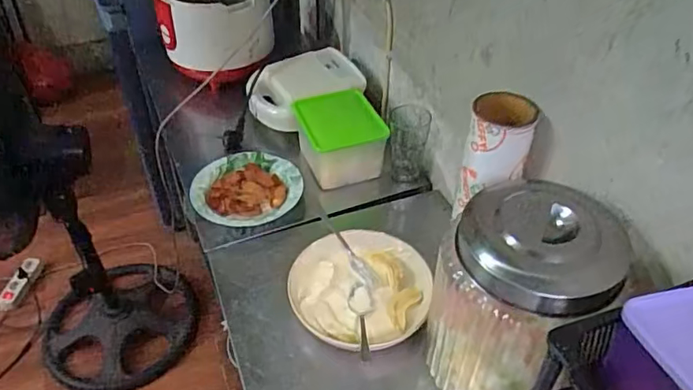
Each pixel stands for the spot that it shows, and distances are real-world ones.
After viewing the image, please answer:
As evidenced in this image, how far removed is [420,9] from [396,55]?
0.125 meters

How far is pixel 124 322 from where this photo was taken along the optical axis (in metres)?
1.680

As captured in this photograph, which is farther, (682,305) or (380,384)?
(380,384)

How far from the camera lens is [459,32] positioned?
2.917 ft

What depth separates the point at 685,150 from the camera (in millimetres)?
553

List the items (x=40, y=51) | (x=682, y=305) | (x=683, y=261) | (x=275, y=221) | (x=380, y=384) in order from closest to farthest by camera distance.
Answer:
(x=682, y=305) < (x=683, y=261) < (x=380, y=384) < (x=275, y=221) < (x=40, y=51)

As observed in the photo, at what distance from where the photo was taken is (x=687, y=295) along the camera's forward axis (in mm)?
486

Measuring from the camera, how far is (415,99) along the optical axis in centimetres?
106.5

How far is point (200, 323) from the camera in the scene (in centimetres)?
164.7

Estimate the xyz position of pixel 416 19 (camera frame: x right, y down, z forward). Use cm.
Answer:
(13.0, -32.7, 101.3)

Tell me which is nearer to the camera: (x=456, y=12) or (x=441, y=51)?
(x=456, y=12)

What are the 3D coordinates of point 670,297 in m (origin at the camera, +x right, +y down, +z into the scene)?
(0.286, 0.091, 0.483)

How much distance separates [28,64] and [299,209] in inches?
68.73

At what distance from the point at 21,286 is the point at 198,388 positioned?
0.718 meters

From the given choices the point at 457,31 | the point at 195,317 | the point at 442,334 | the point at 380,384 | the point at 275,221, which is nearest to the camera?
the point at 442,334

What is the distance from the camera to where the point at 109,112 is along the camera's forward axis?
2.148m

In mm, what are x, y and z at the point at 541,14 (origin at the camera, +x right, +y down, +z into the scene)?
(251, -233, 708)

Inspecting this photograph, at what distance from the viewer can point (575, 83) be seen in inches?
26.92

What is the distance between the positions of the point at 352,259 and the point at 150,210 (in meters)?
1.322

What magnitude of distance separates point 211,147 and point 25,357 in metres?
0.873

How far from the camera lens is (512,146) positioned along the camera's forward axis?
72.3 centimetres

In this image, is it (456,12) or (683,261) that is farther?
(456,12)

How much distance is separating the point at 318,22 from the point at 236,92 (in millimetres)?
462
